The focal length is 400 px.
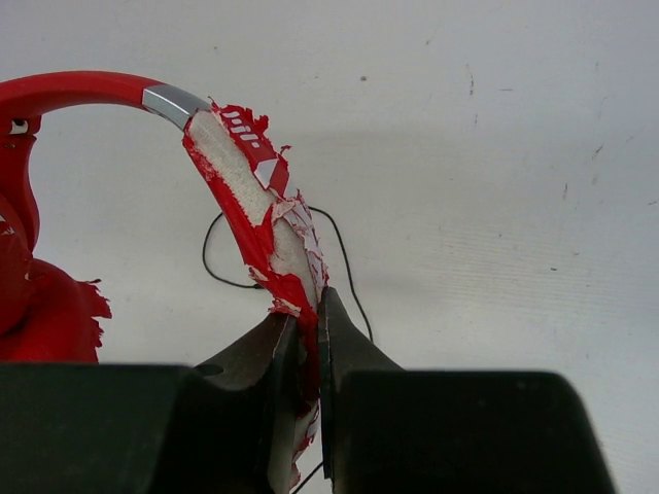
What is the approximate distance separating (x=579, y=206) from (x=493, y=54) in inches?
6.63

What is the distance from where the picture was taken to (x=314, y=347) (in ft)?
0.37

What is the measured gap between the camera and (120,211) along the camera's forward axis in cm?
51.8

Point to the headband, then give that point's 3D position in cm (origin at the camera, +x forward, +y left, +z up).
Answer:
(270, 221), at (10.8, 1.6, 0.8)

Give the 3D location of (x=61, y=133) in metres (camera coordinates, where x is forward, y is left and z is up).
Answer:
(0.582, 0.392, 0.175)

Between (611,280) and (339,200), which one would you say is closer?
(611,280)

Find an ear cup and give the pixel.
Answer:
(36, 309)

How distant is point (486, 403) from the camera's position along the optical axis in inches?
1.32

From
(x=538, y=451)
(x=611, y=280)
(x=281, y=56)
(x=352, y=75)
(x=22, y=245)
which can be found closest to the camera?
(x=538, y=451)

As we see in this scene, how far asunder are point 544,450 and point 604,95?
16.42 inches

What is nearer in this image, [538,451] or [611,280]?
[538,451]

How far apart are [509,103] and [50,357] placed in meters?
0.40

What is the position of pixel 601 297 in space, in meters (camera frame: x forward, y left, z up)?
(0.325, -0.222, -0.037)

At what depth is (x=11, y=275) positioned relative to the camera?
13.7 cm

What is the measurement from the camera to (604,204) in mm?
335

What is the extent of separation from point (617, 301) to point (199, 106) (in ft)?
1.15

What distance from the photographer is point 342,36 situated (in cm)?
44.7

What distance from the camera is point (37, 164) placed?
589 millimetres

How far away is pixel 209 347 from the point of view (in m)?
0.44
